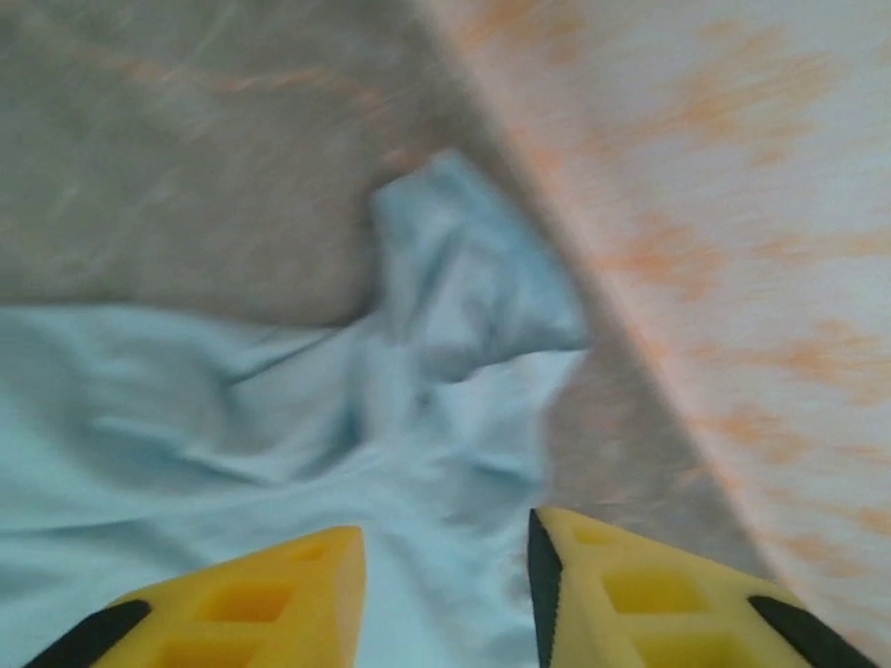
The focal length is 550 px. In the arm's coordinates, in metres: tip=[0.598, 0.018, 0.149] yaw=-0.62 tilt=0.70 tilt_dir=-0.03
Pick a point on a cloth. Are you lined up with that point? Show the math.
Cloth: pixel (177, 444)
Going straight down, the gripper lands at: (242, 407)
Error right in the image ≈ -0.023 m
Error up in the image ≈ -0.010 m
Image right, in the arm's axes = (cos(yaw), sin(yaw)) = (cos(-0.62), sin(-0.62)) = (0.814, -0.581)
Image up, in the arm's axes = (-sin(yaw), cos(yaw)) = (0.581, 0.814)
Move = error right × image right + error up × image up = -0.023 × (0.814, -0.581) + (-0.010) × (0.581, 0.814) = (-0.025, 0.005) m
New position = tip + move = (0.598, 0.018) + (-0.025, 0.005) = (0.573, 0.023) m
Length of the move = √((-0.025)² + 0.005²) = 0.025 m
Lined up (within 0.02 m)? 0.025 ≥ 0.02, so no
